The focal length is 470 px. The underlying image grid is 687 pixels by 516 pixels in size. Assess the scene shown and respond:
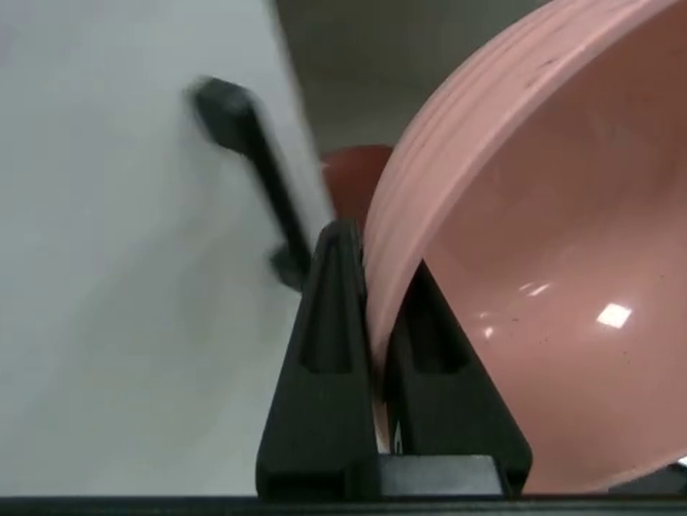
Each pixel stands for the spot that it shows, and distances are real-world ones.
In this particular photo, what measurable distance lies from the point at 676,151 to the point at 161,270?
0.165m

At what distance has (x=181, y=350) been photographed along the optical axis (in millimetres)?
173

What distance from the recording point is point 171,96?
135 millimetres

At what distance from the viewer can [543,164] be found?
142 millimetres

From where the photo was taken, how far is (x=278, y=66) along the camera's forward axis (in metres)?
0.163

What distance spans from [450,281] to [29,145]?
122mm

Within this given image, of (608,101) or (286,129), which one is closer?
(608,101)

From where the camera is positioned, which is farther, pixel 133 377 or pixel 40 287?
pixel 133 377

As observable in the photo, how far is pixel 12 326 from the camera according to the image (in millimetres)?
122

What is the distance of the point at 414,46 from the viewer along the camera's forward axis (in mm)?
577

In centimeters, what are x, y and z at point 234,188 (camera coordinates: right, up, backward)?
(-3.8, 2.4, -16.6)

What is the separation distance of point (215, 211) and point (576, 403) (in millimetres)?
140

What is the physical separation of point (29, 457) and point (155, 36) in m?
0.129

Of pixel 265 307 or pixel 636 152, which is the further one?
pixel 265 307

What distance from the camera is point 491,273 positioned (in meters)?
0.158

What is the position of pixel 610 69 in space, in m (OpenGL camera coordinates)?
(0.068, 0.048, -0.121)

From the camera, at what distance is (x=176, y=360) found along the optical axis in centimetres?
17.3

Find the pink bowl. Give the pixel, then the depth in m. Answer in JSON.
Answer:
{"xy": [561, 273], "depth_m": 0.164}
